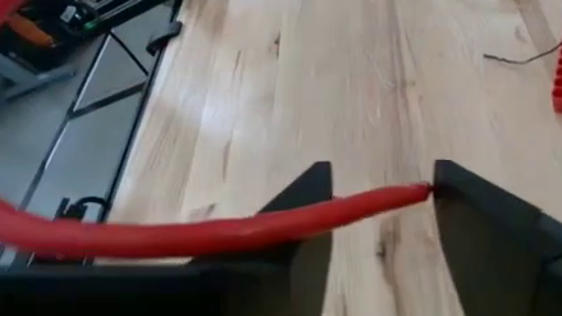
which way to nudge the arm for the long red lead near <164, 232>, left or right left
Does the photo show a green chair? no
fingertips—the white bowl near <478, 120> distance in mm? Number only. not visible
